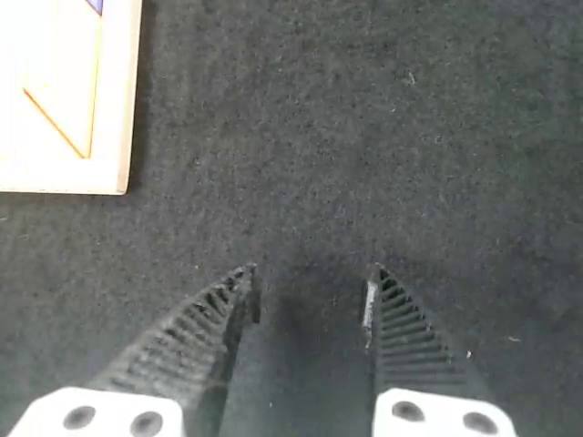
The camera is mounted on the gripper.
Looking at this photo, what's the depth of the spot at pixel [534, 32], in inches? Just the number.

5.3

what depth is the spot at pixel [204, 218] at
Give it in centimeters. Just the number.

13.8

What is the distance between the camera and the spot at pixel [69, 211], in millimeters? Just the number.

141

